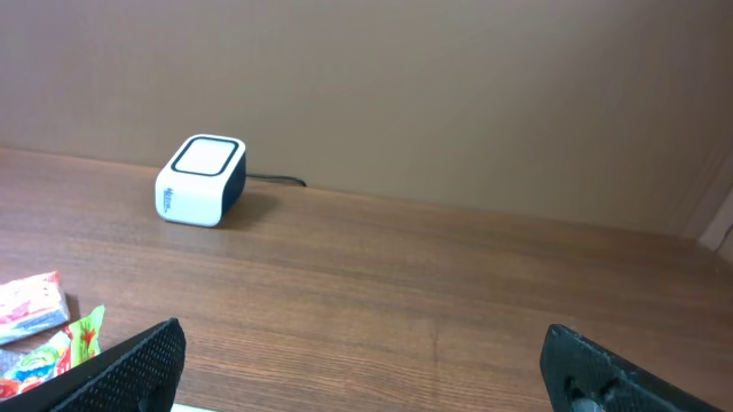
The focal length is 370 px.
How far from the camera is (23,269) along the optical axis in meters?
0.374

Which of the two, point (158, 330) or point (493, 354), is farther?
point (493, 354)

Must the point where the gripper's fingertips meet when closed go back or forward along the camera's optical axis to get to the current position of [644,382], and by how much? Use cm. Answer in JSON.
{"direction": "back", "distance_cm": 3.1}

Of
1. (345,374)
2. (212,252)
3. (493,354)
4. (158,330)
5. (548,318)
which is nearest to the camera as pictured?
(158,330)

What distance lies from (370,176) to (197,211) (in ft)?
0.906

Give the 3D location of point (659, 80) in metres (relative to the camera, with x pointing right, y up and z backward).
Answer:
(0.423, 0.177, -0.525)

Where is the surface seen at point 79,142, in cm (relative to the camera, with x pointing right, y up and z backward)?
(-49.5, 10.9, -64.2)

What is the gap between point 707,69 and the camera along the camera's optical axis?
514 millimetres

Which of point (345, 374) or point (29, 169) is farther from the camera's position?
point (29, 169)

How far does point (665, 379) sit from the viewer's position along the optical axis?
1.104 feet

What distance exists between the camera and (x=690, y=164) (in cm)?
57.2

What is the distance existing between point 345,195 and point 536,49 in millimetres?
358

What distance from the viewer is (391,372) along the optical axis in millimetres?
311

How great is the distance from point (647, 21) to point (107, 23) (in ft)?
2.529

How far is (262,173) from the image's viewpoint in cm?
64.1

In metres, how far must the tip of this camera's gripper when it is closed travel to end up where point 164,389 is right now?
0.048

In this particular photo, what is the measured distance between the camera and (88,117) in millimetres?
621

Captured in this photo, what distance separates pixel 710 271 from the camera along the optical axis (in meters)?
0.528

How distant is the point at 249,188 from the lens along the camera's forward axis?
0.609 metres

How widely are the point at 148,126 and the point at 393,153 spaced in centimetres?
41.3

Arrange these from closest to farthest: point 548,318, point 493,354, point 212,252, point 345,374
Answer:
point 345,374 < point 493,354 < point 548,318 < point 212,252

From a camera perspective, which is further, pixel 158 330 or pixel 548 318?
pixel 548 318

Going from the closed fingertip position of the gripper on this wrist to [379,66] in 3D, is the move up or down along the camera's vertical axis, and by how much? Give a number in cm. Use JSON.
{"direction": "up", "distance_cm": 23.9}

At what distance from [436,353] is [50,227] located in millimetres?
471

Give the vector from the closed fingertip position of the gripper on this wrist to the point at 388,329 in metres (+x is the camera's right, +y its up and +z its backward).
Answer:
(0.025, -0.085, -0.262)

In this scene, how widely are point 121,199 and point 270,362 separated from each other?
1.226ft

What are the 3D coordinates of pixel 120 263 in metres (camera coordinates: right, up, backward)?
(-0.263, -0.064, -0.400)
